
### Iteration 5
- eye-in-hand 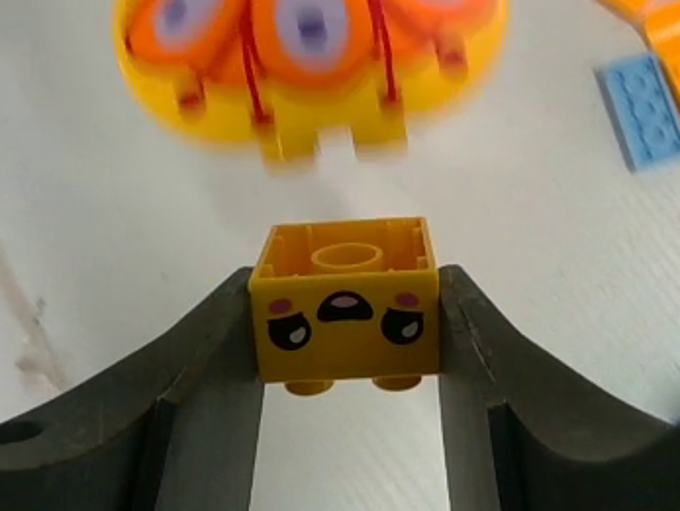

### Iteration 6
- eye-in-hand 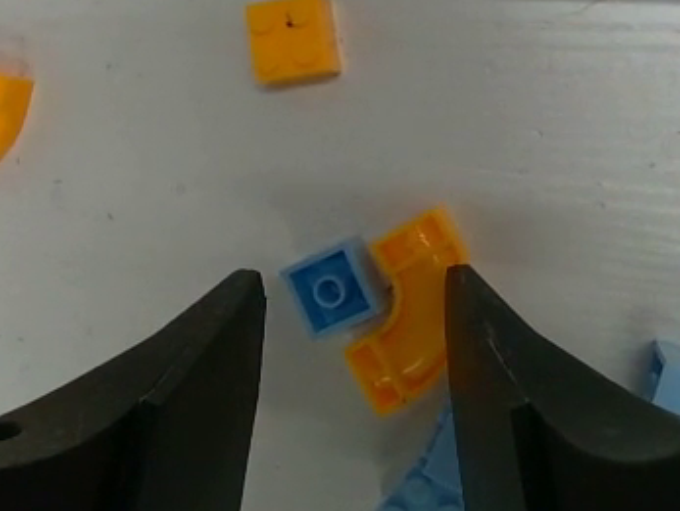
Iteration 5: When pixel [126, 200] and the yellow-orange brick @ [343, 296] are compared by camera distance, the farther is pixel [126, 200].
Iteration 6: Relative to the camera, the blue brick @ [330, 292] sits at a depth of 16.2 cm.
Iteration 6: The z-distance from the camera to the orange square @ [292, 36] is 15.2 cm.
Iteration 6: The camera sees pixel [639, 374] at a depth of 15.3 cm.
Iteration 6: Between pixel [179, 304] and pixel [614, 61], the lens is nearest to pixel [614, 61].
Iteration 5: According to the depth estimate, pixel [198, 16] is 12.0 cm from the camera.
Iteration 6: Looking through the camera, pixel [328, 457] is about 17.4 cm away.
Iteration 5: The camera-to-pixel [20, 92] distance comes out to 27.0 cm.
